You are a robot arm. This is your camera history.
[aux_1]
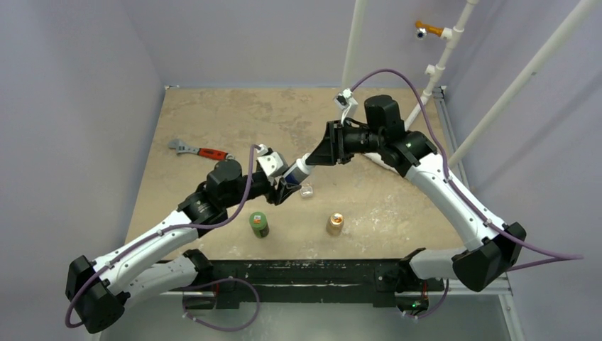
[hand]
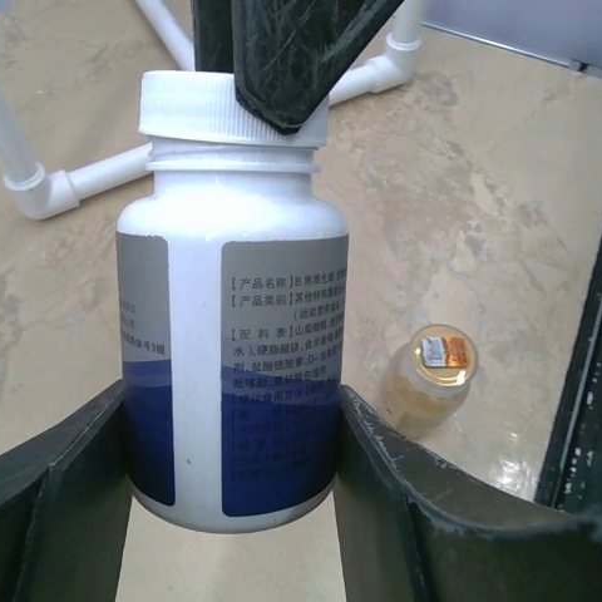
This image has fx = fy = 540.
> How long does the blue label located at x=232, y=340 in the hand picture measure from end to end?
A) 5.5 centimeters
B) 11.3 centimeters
A
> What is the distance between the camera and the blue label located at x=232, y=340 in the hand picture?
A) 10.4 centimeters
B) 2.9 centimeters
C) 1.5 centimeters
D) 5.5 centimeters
A
